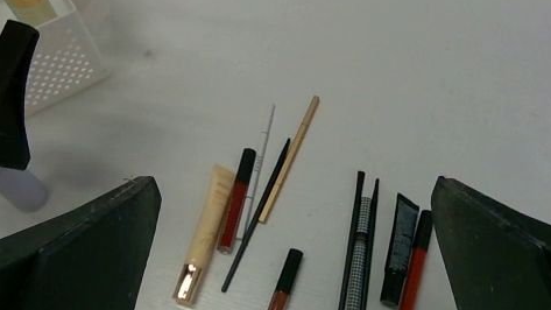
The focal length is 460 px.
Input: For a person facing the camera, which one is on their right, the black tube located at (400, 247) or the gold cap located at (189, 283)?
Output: the gold cap
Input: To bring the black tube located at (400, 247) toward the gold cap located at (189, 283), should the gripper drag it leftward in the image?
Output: yes
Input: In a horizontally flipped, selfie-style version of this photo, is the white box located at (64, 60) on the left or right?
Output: right
